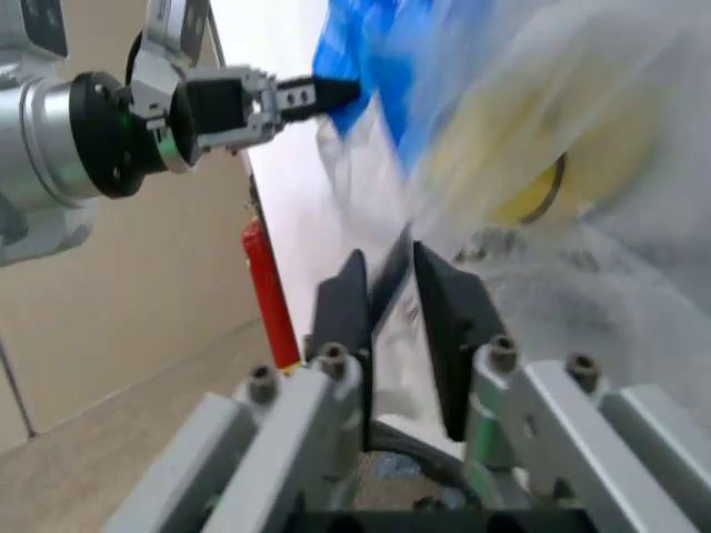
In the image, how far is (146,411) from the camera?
1540 mm

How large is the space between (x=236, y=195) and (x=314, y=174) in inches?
65.04

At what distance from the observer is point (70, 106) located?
243mm

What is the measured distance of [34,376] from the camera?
5.862 ft

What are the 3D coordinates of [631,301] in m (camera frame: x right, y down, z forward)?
(0.207, 0.018, 0.261)

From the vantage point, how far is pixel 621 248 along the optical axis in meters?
0.264

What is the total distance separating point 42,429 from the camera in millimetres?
1806

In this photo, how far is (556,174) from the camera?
28.3cm

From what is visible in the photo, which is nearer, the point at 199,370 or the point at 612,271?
the point at 612,271

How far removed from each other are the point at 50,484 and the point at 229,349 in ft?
2.684

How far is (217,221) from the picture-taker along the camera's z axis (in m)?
2.169

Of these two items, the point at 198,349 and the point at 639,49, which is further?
the point at 198,349

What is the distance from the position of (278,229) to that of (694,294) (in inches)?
30.87

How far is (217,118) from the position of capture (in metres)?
0.240

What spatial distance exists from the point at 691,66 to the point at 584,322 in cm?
14.4

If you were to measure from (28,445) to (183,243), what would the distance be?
1.018 m

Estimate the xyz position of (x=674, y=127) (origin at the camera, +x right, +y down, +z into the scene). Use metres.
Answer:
(0.219, -0.072, 0.239)

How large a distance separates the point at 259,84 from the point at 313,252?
54.7 cm

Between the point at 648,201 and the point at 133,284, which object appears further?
the point at 133,284

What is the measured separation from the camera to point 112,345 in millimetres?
1931

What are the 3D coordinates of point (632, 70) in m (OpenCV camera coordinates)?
(0.194, -0.103, 0.244)
